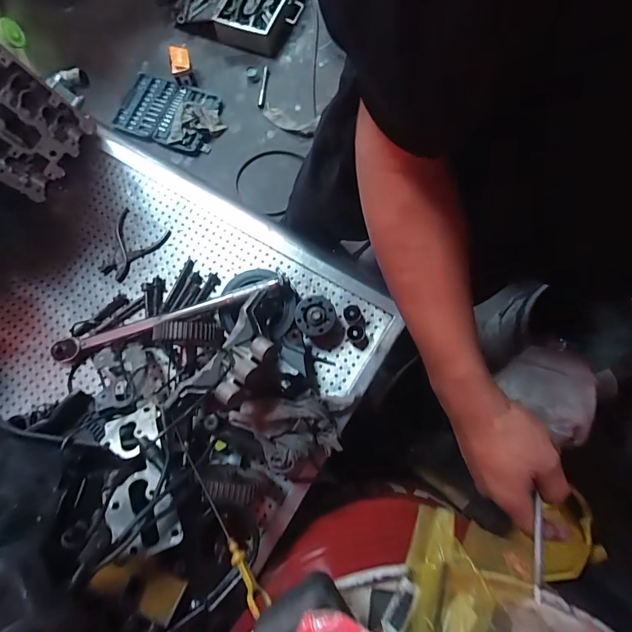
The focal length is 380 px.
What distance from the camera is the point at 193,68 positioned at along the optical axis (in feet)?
5.244

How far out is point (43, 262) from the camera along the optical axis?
775mm

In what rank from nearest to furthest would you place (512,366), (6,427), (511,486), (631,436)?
(511,486) < (512,366) < (6,427) < (631,436)

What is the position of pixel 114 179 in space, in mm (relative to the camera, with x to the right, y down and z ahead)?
(-420, -286, 797)

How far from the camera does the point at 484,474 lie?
0.323 m

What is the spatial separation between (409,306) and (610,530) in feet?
4.238

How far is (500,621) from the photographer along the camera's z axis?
1.218 ft

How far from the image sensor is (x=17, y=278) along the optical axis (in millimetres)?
766

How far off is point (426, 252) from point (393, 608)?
1.124 feet

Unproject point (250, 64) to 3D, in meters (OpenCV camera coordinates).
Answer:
(-0.280, -1.083, 1.641)

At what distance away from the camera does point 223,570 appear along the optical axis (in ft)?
1.773

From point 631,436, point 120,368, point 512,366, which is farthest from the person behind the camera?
point 631,436

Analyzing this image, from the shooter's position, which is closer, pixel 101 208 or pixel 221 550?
pixel 221 550

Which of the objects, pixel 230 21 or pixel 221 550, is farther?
pixel 230 21

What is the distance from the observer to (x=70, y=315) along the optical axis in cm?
74.5

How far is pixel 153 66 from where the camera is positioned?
1738 mm

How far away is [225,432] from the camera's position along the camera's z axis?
609mm

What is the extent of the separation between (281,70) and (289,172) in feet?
1.677

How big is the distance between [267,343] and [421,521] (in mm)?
279

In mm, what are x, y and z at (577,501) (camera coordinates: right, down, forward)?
(807, 573, 1179)

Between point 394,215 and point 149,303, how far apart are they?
1.889 ft

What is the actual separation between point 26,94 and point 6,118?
5.6cm

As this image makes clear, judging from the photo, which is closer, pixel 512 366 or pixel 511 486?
pixel 511 486
